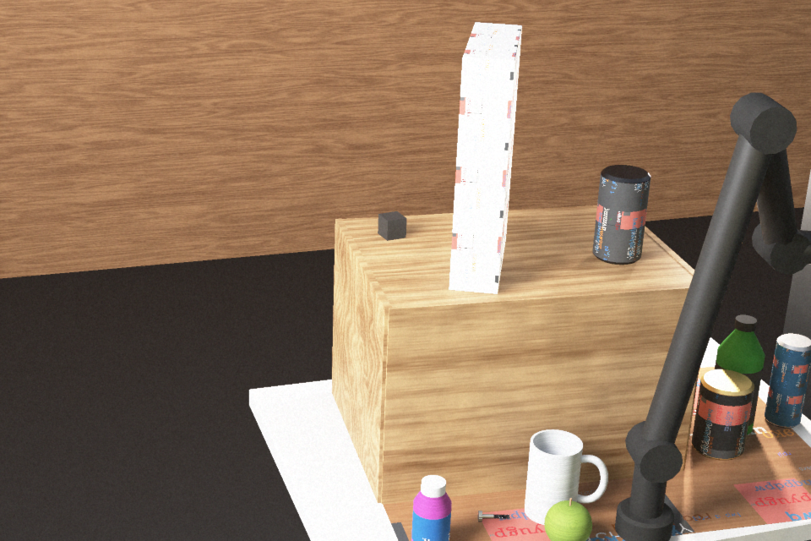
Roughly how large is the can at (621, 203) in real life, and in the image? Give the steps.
Actual size ≈ 13.3 cm
Opposite edges: (615, 264), (626, 165)
Size in the image = √((626 - 615)² + (264 - 165)²) = 100 px
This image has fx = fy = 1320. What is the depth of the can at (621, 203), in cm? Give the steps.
Depth = focal length · actual size / size in the image = 1320 · 13.3 / 100 = 175.6 cm
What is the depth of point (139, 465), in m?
2.906
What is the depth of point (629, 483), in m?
1.796
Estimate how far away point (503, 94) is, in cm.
156.7
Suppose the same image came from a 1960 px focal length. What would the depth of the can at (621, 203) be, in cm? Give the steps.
Depth = focal length · actual size / size in the image = 1960 · 13.3 / 100 = 260.7 cm
